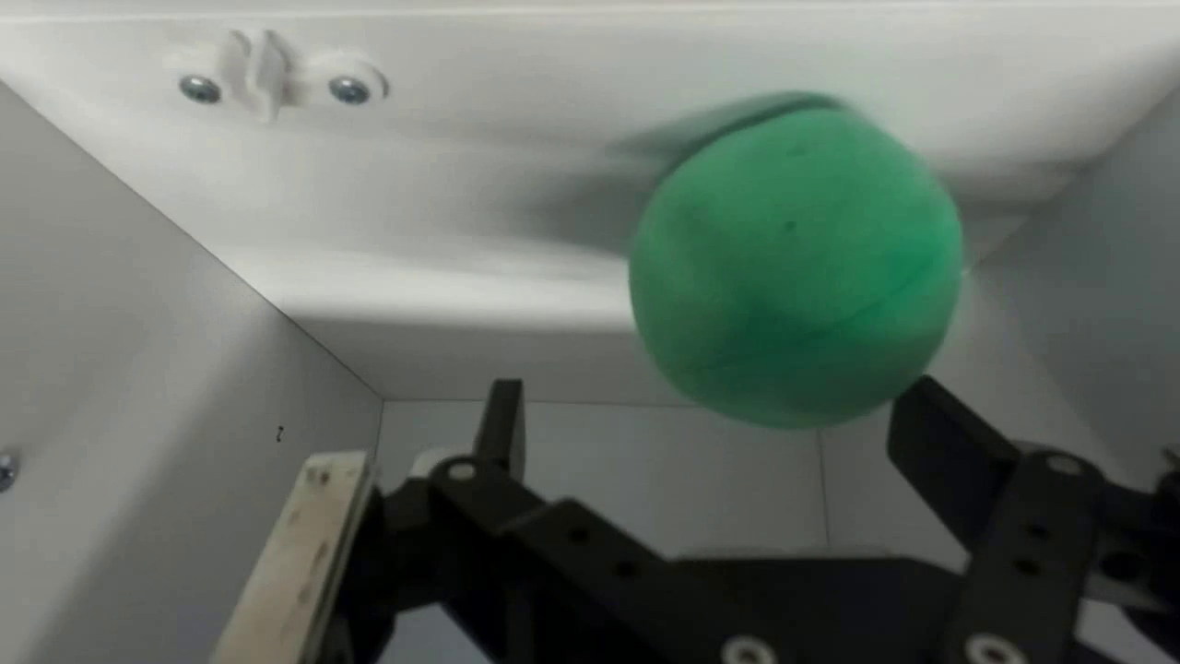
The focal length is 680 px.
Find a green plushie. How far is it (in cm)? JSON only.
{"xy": [796, 268], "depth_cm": 13.0}
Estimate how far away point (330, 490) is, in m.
0.106
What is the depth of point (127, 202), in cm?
17.9
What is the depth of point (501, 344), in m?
0.281
